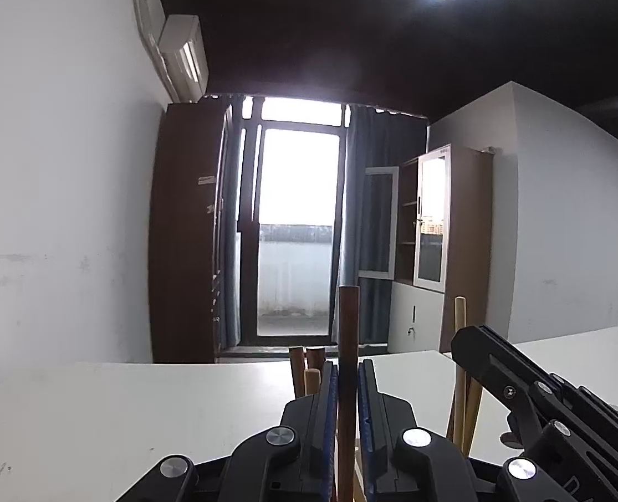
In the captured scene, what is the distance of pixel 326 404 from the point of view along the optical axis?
0.298 ft

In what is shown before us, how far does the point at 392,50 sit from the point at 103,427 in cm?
299.4

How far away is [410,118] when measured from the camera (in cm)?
321.5

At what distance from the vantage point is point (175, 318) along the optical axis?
2.097 metres

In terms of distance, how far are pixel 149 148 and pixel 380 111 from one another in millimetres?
2260

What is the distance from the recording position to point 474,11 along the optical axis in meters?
1.776

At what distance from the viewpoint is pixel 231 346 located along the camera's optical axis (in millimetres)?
3120

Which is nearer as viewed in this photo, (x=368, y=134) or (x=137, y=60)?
(x=137, y=60)

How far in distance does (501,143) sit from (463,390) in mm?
2556

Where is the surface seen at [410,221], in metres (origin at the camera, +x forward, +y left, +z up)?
(2.762, -0.851, 0.255)

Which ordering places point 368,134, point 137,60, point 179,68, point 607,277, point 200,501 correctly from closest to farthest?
point 200,501, point 137,60, point 179,68, point 607,277, point 368,134

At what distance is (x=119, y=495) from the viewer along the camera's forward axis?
11.57 inches

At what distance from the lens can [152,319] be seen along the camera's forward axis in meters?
2.065

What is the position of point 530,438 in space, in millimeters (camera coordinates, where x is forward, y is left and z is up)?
(72, -64, -54)

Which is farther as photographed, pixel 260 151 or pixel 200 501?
pixel 260 151

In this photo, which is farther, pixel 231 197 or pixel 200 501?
pixel 231 197

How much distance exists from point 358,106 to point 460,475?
3474 millimetres

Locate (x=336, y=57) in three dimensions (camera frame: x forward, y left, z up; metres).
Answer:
(2.615, -0.189, 1.695)

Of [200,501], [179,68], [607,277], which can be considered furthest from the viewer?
[607,277]

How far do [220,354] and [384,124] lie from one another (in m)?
2.701

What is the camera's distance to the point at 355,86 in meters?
2.991

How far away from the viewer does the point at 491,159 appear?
2223mm
